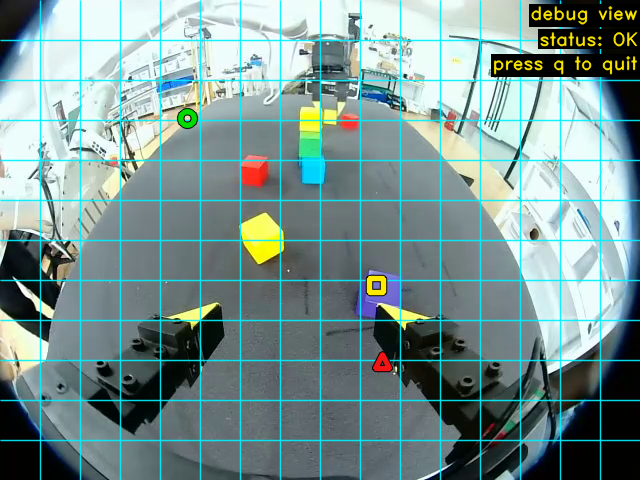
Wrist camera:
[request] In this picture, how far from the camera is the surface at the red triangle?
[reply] In camera coordinates, the surface at the red triangle has a depth of 138 mm.
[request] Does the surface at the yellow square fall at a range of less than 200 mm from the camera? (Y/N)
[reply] Y.
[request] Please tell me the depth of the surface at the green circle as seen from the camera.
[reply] Measured from the camera, the surface at the green circle is 2863 mm away.
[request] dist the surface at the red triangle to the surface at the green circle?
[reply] Going straight from the surface at the red triangle to the surface at the green circle covers 4065 mm.
